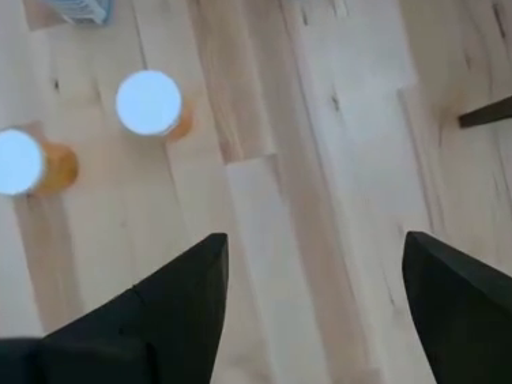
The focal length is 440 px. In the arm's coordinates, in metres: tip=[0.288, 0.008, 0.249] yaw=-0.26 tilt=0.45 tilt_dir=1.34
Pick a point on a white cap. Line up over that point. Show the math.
White cap: at (149, 94)
Spot straight below the gripper: (294, 228)
Error right in the picture ≈ -0.101 m
Error up in the picture ≈ 0.092 m
Picture right, in the arm's axes = (cos(yaw), sin(yaw)) = (cos(-0.26), sin(-0.26)) = (0.966, -0.257)
Picture up, in the arm's axes = (-sin(yaw), cos(yaw)) = (0.257, 0.966)
Move = error right × picture right + error up × picture up = -0.101 × (0.966, -0.257) + 0.092 × (0.257, 0.966) = (-0.074, 0.115) m
Goal = tip + move = (0.288, 0.008) + (-0.074, 0.115) = (0.214, 0.123) m
Length of the move = √((-0.074)² + 0.115²) = 0.137 m
Lined up before the move (within 0.02 m)? 0.137 ≥ 0.02, so no
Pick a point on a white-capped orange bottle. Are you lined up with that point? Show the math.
White-capped orange bottle: at (27, 165)
Spot straight below the gripper: (294, 228)
Error right in the picture ≈ -0.183 m
Error up in the picture ≈ 0.043 m
Picture right, in the arm's axes = (cos(yaw), sin(yaw)) = (cos(-0.26), sin(-0.26)) = (0.966, -0.257)
Picture up, in the arm's axes = (-sin(yaw), cos(yaw)) = (0.257, 0.966)
Move = error right × picture right + error up × picture up = -0.183 × (0.966, -0.257) + 0.043 × (0.257, 0.966) = (-0.166, 0.089) m
Goal = tip + move = (0.288, 0.008) + (-0.166, 0.089) = (0.122, 0.097) m
Length of the move = √((-0.166)² + 0.089²) = 0.188 m
Lined up (within 0.02 m)? 0.188 ≥ 0.02, so no
